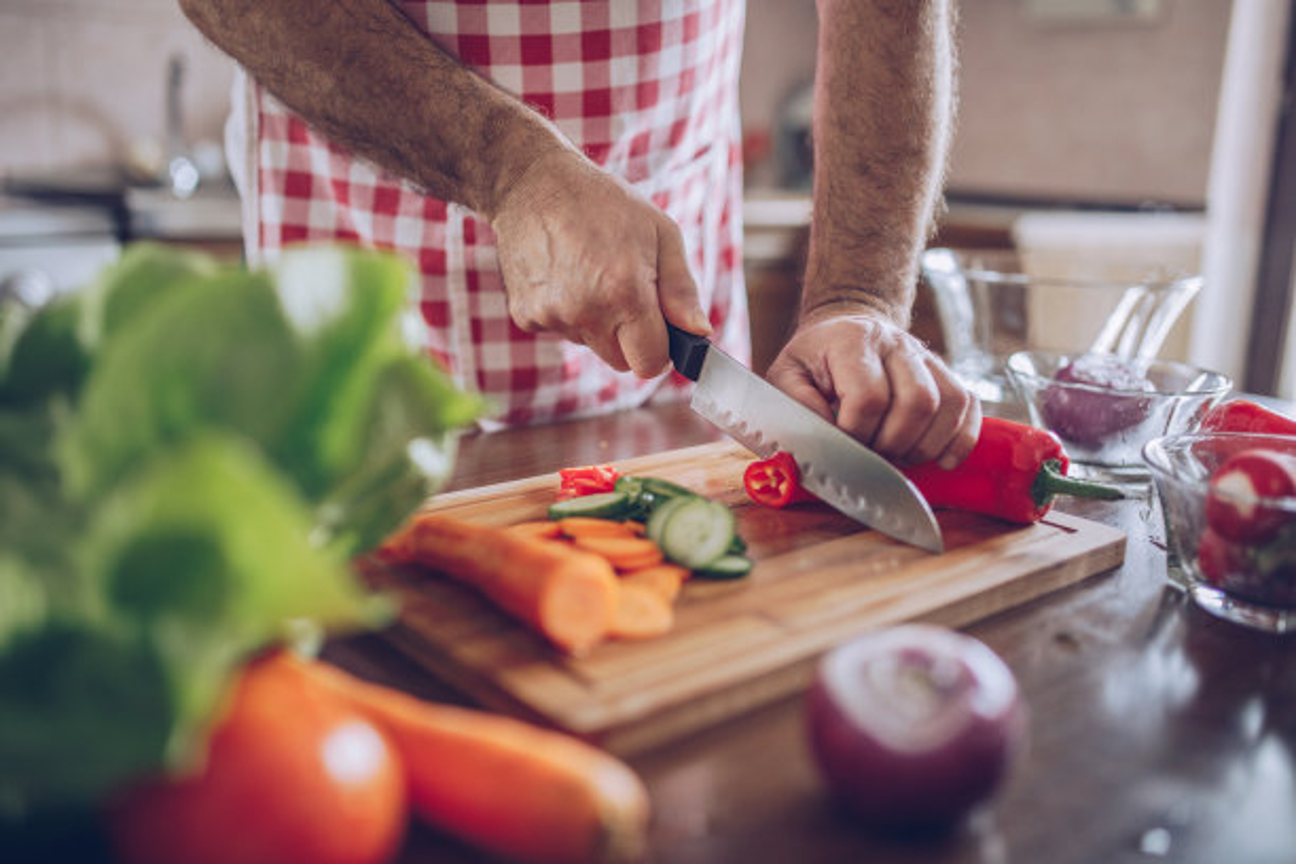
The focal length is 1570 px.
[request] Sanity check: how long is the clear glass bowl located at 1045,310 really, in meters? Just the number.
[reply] 0.181
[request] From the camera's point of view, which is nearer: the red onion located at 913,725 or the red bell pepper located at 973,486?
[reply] red onion
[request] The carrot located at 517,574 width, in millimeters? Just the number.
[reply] 32
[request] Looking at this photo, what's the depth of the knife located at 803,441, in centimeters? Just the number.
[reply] 80.1
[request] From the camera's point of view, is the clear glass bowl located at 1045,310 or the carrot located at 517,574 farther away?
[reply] clear glass bowl
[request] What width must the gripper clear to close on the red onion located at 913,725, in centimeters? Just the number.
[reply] 7.6
